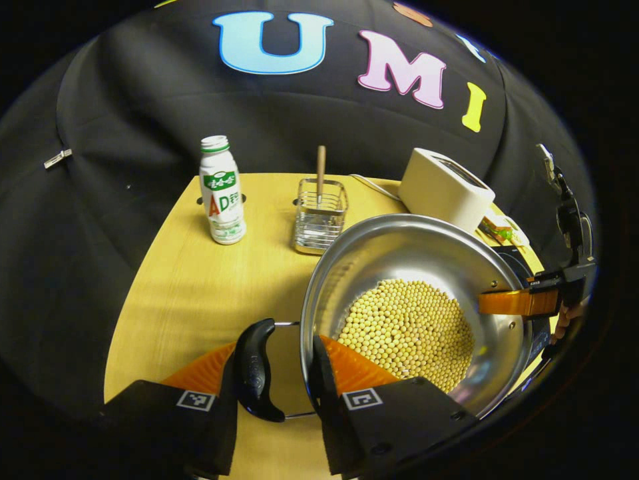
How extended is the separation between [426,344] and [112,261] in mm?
799

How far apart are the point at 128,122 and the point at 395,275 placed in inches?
29.08

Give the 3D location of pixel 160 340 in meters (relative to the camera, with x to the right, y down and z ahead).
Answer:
(-0.189, 0.143, 0.180)

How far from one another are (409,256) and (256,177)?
1.538 ft

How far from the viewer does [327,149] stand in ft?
2.082

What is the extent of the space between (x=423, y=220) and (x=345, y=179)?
1.413 feet

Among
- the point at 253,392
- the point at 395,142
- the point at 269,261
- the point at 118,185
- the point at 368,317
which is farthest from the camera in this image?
the point at 395,142

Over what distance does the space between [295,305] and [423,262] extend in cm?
18.3

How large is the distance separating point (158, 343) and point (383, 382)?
255 millimetres

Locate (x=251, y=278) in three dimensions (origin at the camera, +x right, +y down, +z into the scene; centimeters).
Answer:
(-9.8, 6.4, 29.5)

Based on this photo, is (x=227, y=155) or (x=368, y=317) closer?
(x=368, y=317)

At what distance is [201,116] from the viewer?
41.9 centimetres

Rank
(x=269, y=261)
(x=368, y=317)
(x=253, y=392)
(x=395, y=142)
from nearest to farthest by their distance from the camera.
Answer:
(x=253, y=392) < (x=368, y=317) < (x=269, y=261) < (x=395, y=142)

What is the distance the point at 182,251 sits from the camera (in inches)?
11.93

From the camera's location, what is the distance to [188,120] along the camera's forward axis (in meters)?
0.410

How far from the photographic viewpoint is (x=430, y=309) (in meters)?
0.230

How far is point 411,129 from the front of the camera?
2.070 feet

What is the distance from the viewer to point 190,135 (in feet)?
1.449

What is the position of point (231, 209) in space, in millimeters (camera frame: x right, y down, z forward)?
(-129, -52, 293)

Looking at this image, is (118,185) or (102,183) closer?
(102,183)

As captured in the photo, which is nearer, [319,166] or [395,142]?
[319,166]

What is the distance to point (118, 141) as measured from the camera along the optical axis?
1.106 ft

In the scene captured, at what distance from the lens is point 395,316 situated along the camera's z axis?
0.214 metres
